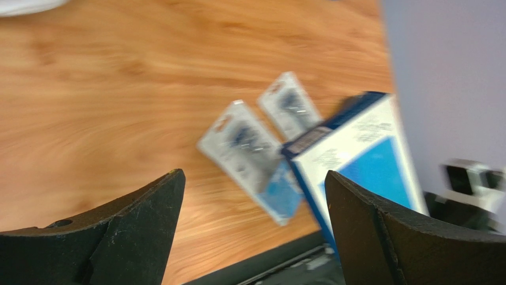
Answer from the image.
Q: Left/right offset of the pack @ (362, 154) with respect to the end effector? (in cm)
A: Something like 10.7 cm right.
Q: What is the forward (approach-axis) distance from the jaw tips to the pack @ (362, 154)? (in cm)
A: 7.8 cm more.
